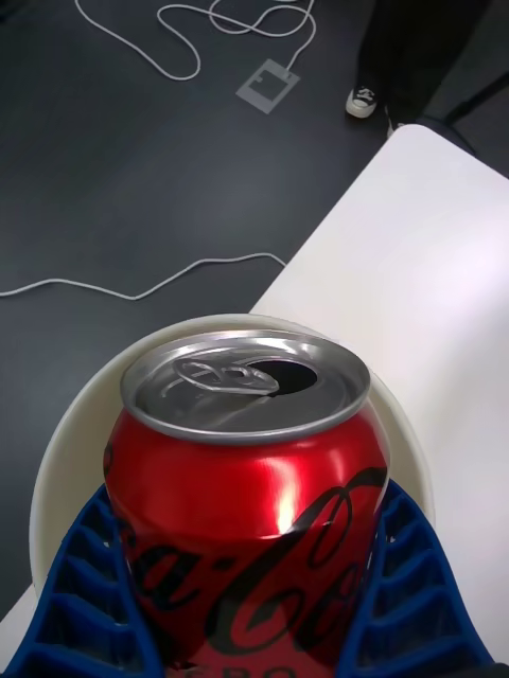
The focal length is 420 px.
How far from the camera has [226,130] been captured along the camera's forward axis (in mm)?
1525

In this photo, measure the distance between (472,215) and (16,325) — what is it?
1.27m

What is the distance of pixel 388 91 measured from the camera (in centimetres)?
147.4

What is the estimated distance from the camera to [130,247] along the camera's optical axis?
1381 mm

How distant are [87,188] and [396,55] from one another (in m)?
1.12

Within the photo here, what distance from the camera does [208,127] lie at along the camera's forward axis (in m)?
1.52

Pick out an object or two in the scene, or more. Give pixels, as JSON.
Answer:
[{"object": "can", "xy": [245, 478]}]

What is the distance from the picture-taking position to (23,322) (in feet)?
4.26

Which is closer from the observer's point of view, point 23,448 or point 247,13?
point 23,448

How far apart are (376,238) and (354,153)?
3.723 ft

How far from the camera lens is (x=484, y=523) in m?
0.46

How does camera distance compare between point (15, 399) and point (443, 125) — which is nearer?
point (15, 399)

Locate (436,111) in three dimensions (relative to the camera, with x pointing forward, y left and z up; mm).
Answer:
(1610, -715, 896)

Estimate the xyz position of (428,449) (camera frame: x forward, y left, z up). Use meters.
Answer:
(0.475, -0.202, -0.124)

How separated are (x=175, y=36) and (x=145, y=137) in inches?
19.43

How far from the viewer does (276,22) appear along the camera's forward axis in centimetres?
167.8

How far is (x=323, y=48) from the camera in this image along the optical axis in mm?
1655

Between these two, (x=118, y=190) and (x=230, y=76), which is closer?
(x=118, y=190)
